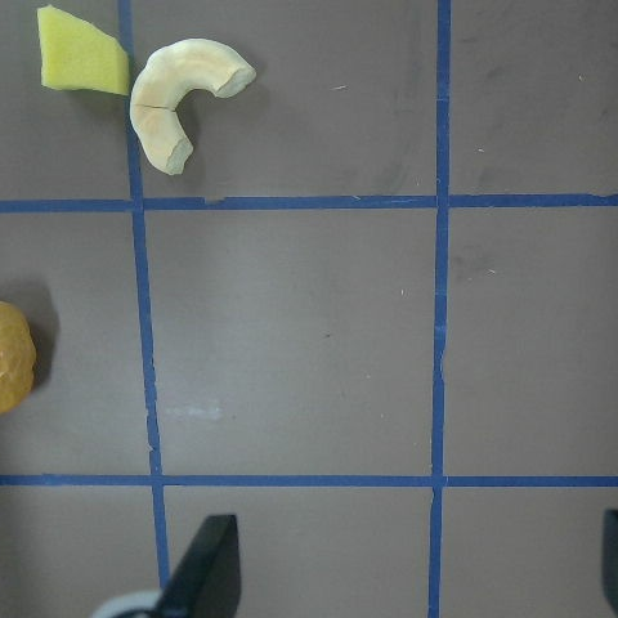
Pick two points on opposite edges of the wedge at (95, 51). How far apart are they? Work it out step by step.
Real span ~ 6.2 cm
Opposite edges: (40, 46), (127, 54)
Apparent span = sqrt((127 - 40)**2 + (54 - 46)**2) = 87 px
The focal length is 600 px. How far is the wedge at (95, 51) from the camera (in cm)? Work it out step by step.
Depth = focal length * real span / apparent span = 600 * 6.2 / 87 = 42.8 cm
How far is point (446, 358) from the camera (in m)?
0.499
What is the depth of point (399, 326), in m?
0.495
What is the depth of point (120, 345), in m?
0.504
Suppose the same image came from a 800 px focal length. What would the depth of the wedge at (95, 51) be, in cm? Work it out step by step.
Depth = focal length * real span / apparent span = 800 * 6.2 / 87 = 57.0 cm
